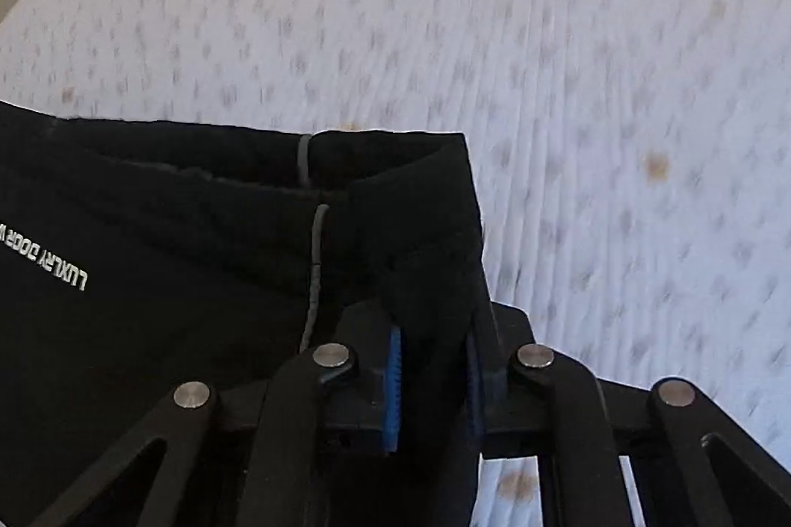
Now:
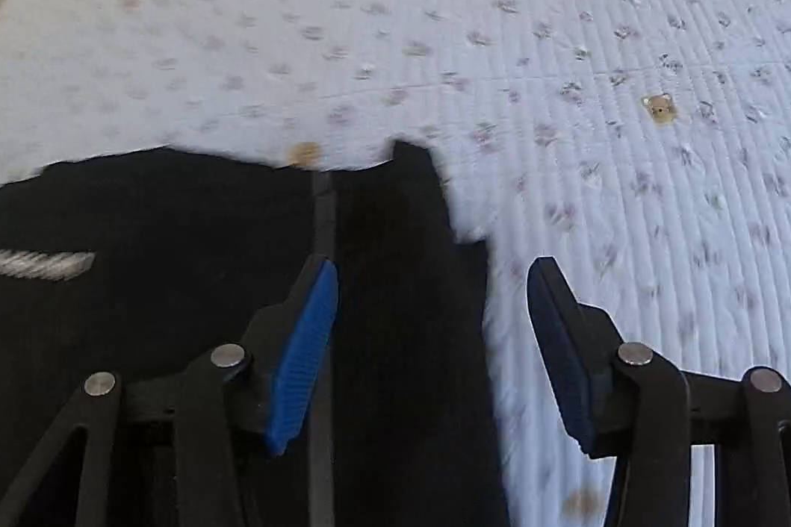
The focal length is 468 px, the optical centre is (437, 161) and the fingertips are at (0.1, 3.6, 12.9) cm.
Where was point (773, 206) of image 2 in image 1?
[737, 267]
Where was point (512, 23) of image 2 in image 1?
[548, 68]
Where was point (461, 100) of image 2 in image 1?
[492, 123]
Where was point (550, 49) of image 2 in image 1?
[575, 97]
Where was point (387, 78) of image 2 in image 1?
[434, 89]
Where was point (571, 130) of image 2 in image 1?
[577, 168]
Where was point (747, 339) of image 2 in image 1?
[692, 370]
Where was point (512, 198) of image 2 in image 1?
[515, 214]
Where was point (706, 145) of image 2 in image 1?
[690, 204]
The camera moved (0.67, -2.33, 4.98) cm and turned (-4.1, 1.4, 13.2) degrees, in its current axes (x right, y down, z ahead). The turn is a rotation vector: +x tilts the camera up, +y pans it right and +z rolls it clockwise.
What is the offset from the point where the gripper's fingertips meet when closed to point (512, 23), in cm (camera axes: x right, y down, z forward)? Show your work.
In image 1: (548, 68)
Lens distortion: too large to triangulate
Estimated depth ~ 33.2 cm
Right of the camera ~ 5.5 cm
Down from the camera ~ -10.2 cm
From the fingertips = (right, down, depth) - fingertips = (5.5, -10.2, 33.2) - (0.1, 3.6, 12.9) = (5.4, -13.8, 20.3) cm
Between the fingers? no
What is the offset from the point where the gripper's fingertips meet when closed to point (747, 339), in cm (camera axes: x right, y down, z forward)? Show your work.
In image 1: (692, 370)
Lens distortion: too large to triangulate
Estimated depth ~ 21.2 cm
Right of the camera ~ 17.9 cm
Down from the camera ~ 10.3 cm
From the fingertips = (right, down, depth) - fingertips = (17.9, 10.3, 21.2) - (0.1, 3.6, 12.9) = (17.8, 6.7, 8.3) cm
Between the fingers? no
